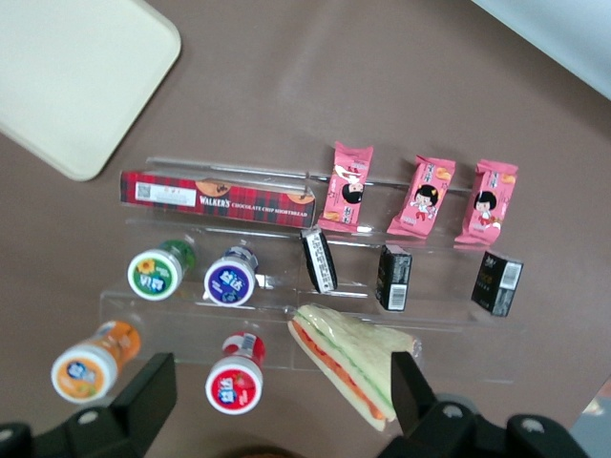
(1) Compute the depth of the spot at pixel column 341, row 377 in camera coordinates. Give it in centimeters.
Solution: About 38.3 cm
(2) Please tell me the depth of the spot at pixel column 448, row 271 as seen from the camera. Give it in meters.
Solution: About 0.594 m
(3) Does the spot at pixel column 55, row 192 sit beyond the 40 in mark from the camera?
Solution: No
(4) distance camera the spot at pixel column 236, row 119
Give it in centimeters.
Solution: About 54.4 cm
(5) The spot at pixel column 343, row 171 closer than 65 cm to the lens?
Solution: Yes
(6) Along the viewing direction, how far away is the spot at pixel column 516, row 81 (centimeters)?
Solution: About 55.7 cm
